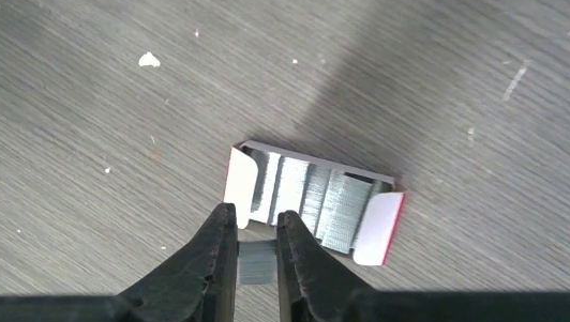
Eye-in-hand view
Operator: If you measured from the camera, how much farther would point <374, 12> be than the short grey strip at <255, 264>? (in cm) Round it.
Robot: 3
Operator: If you measured from the camera, how much farther would point <17, 148> be than point <400, 194>? (in cm) Round it.
Robot: 6
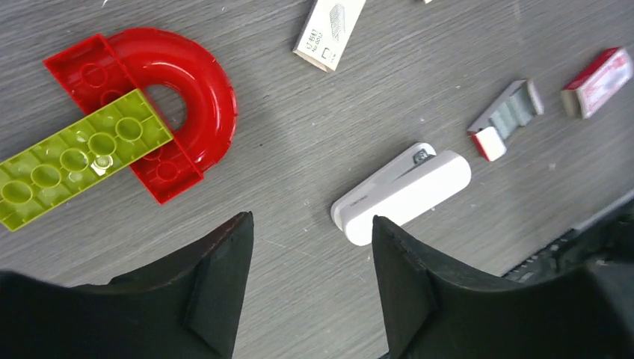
Operator: If you measured from the camera, how much farther would point <518, 244> be than point <233, 238>? (in cm) Round it.
Robot: 25
